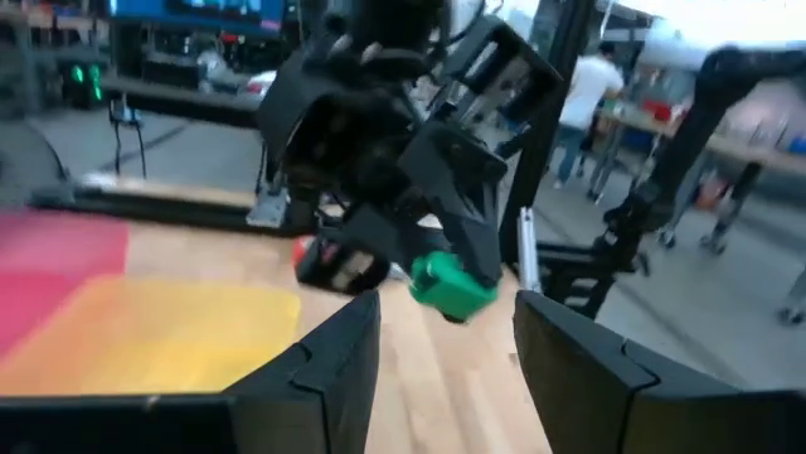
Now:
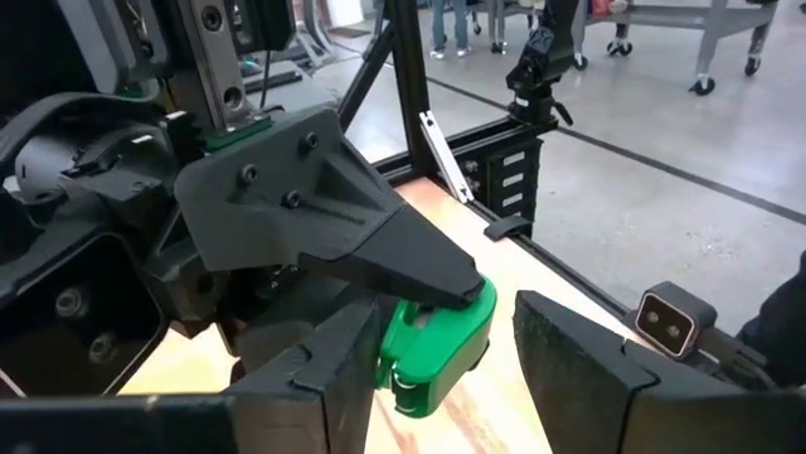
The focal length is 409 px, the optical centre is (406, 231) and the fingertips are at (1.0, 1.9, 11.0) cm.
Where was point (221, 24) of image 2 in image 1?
[508, 89]
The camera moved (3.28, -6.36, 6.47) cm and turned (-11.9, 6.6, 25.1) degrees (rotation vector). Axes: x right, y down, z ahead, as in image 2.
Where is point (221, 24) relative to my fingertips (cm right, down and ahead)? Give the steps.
Match in image 1: (508, 89)
Lens distortion: small
Without the rotation = (508, 89) rotated by (11.9, -6.6, -25.1) degrees = (373, -34)
Disparity in x = 373 - 221 = 152 px
Pixels from centre = 373 - 406 = -33 px
Depth = (focal length × move right - pixels from centre × move ahead) / disparity = (409 × 3.28 - (-33) × 6.47) / 152 = (1341.52 - (-213.51)) / 152 = 1555.03 / 152 = 10.2 cm
Right of the camera = (x - centre x) × depth / focal length = (221 - 406) × 10.2 / 409 = -4.6 cm
Down from the camera = (y - centre y) × depth / focal length = (24 - 231) × 10.2 / 409 = -5.2 cm
Offset = (right, down, depth) - fingertips = (-4.6, -5.2, 10.2) - (1.0, 1.9, 11.0) = (-5.6, -7.1, -0.8) cm
Between the fingers? no
